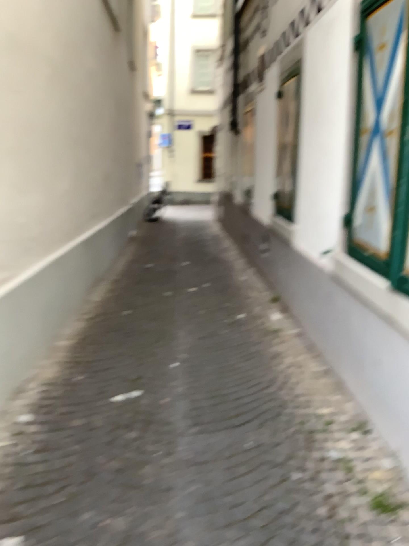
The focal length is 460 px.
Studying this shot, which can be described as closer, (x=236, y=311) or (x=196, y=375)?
(x=196, y=375)

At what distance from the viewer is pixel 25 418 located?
262cm

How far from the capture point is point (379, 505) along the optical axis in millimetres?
1992

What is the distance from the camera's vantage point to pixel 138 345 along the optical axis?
3.85m

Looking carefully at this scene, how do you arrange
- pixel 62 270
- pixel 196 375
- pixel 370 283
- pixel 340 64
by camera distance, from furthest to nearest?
1. pixel 62 270
2. pixel 196 375
3. pixel 340 64
4. pixel 370 283

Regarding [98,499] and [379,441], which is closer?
[98,499]

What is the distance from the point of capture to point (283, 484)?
2.17 meters

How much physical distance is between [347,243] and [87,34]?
361 centimetres

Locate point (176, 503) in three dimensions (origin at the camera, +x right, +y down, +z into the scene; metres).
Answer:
(-0.13, 1.04, 2.06)

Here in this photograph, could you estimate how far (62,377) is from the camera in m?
3.16

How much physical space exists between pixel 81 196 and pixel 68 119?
826 mm

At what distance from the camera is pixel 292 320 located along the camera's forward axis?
447cm

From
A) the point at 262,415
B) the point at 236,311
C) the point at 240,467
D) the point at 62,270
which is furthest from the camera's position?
the point at 236,311

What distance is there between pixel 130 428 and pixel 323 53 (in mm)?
2928

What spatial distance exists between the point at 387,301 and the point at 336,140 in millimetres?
1285

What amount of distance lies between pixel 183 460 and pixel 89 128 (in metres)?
3.80

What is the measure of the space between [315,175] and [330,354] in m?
1.40

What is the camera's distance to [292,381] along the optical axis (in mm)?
3203

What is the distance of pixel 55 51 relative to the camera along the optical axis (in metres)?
3.69

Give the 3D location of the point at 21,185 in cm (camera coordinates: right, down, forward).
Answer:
(-119, -56, 298)

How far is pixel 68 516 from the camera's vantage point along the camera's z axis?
76.6 inches

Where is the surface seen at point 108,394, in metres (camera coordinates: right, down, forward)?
(-0.63, 0.80, 2.99)

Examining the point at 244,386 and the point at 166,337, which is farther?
the point at 166,337
